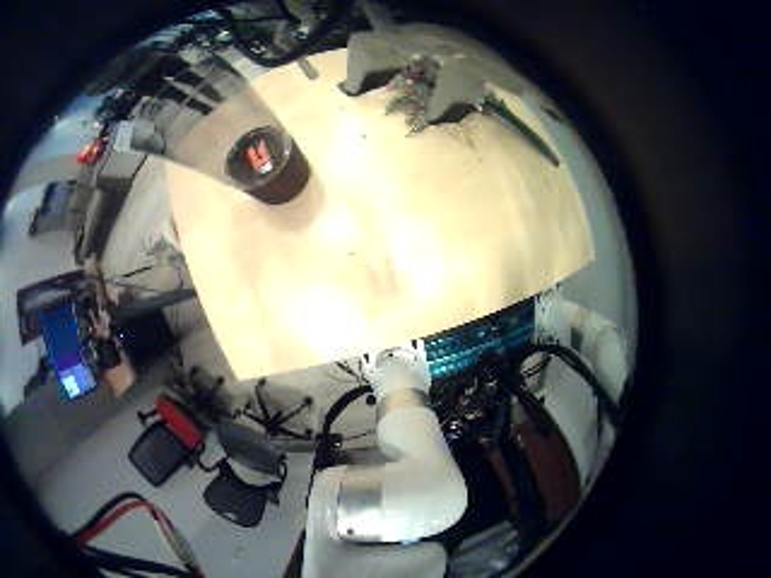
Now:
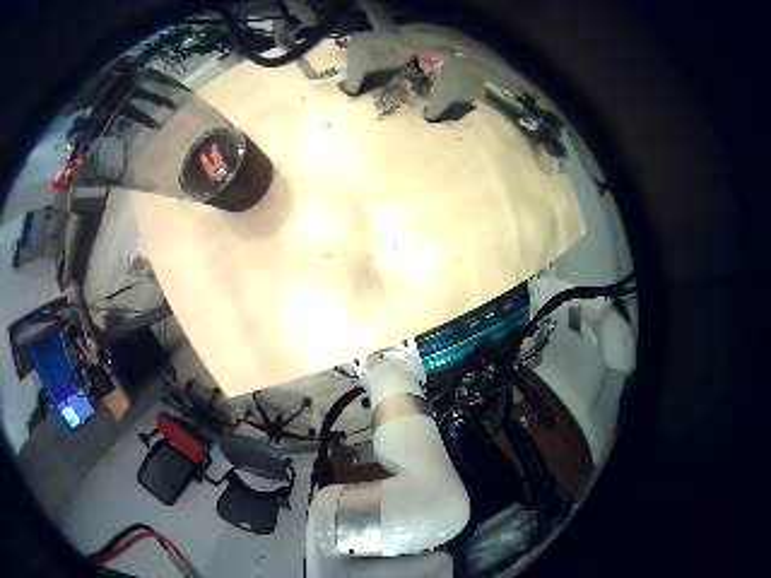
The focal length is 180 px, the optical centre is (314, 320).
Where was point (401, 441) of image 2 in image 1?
[404, 430]
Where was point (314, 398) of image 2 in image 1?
[315, 398]
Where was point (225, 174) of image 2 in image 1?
[269, 170]
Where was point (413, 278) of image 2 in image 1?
[426, 282]
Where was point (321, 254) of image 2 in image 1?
[345, 252]
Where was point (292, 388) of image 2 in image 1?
[295, 386]
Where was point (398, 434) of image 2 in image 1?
[402, 424]
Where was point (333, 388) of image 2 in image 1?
[335, 391]
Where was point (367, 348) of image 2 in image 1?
[377, 345]
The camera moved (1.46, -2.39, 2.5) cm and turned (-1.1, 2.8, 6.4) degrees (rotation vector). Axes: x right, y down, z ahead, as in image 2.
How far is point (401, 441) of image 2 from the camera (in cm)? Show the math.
In image 1: (404, 430)
Lens distortion: too large to triangulate
Depth by eye ≈ 17.6 cm
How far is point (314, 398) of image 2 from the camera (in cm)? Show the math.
In image 1: (315, 398)
Lens distortion: small
Corrected for the turn = (315, 398) rotated by (1.1, -2.8, -6.4) degrees = (315, 394)
Parallax in y = 394 − 398 = -4 px, too small to triangulate
Depth by eye ≈ 137.0 cm
